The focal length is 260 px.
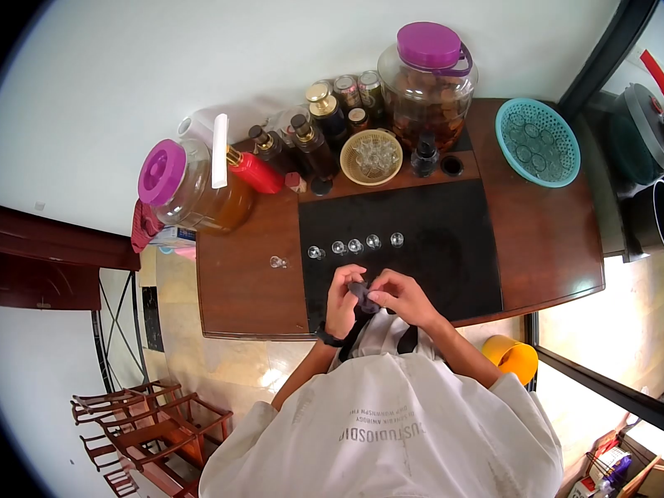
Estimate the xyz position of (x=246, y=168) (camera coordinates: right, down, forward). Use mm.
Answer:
(-225, -207, 615)

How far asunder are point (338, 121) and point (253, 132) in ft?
0.808

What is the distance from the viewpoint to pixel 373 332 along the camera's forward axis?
46.9cm

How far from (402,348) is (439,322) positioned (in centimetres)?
7.6

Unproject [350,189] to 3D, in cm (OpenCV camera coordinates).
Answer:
(5.2, -16.8, 71.2)

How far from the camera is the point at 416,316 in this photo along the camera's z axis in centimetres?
38.9

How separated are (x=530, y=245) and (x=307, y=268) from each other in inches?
25.20

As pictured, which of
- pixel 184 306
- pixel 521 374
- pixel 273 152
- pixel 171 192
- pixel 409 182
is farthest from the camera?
pixel 184 306

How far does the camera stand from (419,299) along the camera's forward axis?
401 mm

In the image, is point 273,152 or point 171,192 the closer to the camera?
point 171,192

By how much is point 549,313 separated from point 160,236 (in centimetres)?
208.0

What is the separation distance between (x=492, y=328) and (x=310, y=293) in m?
1.109

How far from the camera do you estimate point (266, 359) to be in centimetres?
148.7

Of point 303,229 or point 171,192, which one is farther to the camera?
point 303,229

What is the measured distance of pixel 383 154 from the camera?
25.68 inches

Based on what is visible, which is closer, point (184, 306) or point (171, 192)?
point (171, 192)

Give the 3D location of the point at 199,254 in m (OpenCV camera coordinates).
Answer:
(-0.467, 0.019, 0.814)

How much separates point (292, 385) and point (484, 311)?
50.4 cm

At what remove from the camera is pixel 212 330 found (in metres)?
0.776

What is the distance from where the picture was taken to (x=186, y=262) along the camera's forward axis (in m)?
1.663

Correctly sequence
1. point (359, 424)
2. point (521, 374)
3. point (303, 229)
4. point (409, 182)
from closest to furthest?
point (359, 424)
point (409, 182)
point (303, 229)
point (521, 374)

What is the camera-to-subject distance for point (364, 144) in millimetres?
653

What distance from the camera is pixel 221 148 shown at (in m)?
0.525
